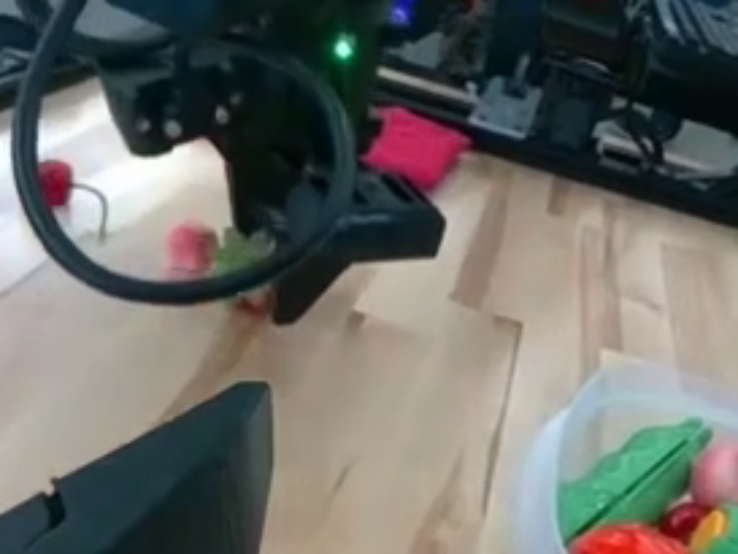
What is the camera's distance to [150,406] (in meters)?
0.358

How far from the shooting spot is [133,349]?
389 millimetres

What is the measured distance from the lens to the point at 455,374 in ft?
1.404

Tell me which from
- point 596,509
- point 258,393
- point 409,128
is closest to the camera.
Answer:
point 258,393

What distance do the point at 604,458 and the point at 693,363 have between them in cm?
18.9

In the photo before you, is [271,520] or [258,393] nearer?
[258,393]

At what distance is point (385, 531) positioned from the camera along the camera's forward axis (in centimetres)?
32.2

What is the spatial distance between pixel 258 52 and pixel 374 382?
163mm

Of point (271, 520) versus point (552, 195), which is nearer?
point (271, 520)

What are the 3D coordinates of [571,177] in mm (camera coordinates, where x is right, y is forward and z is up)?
(184, 780, 90)

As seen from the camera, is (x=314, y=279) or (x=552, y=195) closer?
(x=314, y=279)

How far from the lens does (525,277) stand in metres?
0.561

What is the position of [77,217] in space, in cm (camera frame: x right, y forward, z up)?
(-16.6, 51.6, 3.4)

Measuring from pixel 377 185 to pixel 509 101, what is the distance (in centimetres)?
55.9

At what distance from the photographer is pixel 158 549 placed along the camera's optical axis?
7.3cm

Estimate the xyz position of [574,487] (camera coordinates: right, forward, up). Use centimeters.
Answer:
(7.7, 32.4, -7.9)

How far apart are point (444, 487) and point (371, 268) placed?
199 millimetres

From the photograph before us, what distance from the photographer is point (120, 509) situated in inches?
2.86

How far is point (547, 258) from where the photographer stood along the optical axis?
597 mm

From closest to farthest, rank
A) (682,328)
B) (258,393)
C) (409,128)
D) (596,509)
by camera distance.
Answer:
(258,393)
(596,509)
(682,328)
(409,128)

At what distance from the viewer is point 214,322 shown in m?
0.421

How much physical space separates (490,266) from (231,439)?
48.8 centimetres

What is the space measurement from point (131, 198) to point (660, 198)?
18.55 inches
